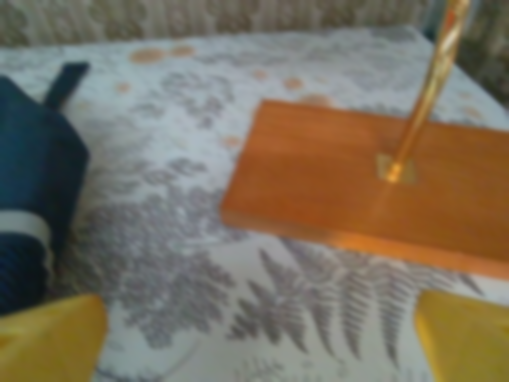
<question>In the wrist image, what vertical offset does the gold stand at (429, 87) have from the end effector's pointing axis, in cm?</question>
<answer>5.3 up</answer>
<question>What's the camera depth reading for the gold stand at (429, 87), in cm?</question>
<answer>16.2</answer>
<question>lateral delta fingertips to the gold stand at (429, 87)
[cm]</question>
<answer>9.1 right</answer>
